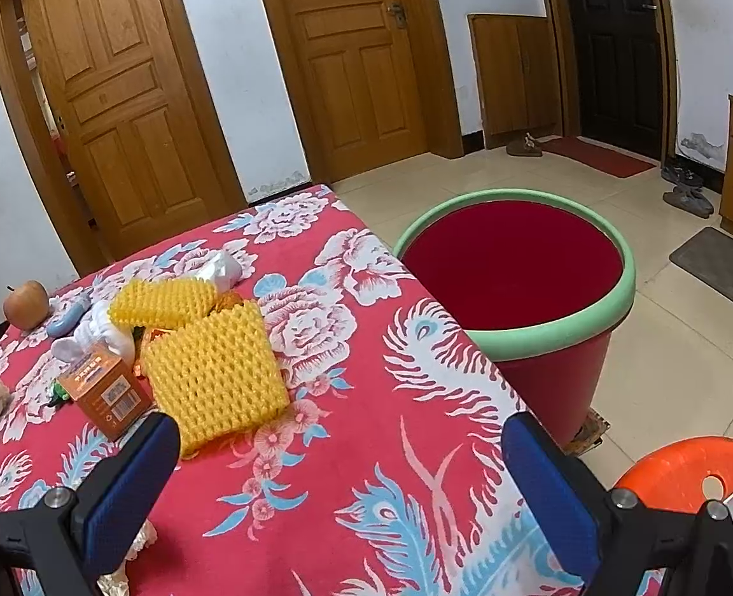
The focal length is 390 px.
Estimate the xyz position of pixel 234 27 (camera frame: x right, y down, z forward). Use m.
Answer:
(-0.589, -1.271, 1.426)

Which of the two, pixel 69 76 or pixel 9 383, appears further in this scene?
pixel 69 76

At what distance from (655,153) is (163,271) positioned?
269.7 cm

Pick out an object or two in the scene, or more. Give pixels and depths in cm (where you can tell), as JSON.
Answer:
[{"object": "foam net", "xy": [214, 371]}, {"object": "orange stool", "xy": [681, 473]}, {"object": "red bin", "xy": [516, 269], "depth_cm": 46.6}]

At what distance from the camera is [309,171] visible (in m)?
1.96

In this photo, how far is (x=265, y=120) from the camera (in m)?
1.72

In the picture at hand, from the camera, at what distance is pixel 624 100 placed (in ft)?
6.24

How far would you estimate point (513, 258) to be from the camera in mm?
460

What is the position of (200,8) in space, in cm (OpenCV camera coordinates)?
(-73.0, -134.1, 131.0)

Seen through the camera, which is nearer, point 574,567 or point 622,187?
point 574,567

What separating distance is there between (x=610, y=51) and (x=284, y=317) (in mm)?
2771

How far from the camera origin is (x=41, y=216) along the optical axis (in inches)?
55.27

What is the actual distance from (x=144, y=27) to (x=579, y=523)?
2.25m

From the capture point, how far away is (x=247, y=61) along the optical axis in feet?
5.05

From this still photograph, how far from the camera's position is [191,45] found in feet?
4.54

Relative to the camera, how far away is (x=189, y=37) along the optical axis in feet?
4.47

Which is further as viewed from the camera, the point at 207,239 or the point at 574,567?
the point at 207,239

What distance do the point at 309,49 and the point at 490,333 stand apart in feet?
6.92
